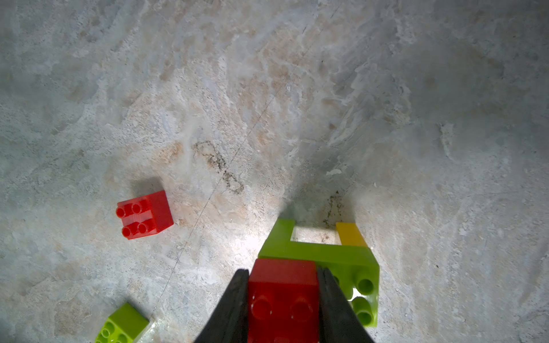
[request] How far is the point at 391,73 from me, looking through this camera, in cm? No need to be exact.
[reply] 14cm.
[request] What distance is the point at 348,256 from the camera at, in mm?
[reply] 105mm from the camera.
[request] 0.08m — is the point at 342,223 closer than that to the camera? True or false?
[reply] False
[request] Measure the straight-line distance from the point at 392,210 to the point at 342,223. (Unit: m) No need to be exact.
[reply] It's about 0.04m.
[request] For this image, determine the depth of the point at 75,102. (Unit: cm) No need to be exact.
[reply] Looks like 18cm.
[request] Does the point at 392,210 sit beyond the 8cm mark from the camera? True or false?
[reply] True
